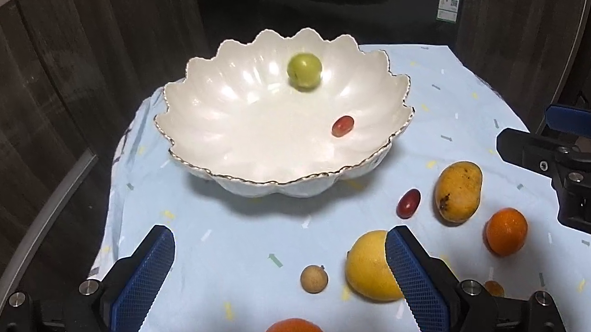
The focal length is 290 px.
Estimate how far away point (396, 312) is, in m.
0.19
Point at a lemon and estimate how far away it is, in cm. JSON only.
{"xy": [370, 274], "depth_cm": 17.9}
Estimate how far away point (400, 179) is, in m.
0.28
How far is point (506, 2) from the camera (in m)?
0.38
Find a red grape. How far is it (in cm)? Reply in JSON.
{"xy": [342, 126], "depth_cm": 32.1}
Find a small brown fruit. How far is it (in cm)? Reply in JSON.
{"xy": [314, 279], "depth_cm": 20.5}
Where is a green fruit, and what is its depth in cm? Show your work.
Location: (304, 70)
Opposite edges: (287, 72), (321, 72)
Span in pixels = 321 − 287 = 34 px
Physical span ≈ 4.6 cm
Depth = focal length × physical span ÷ span in pixels = 290 × 4.6 ÷ 34 = 39.2 cm
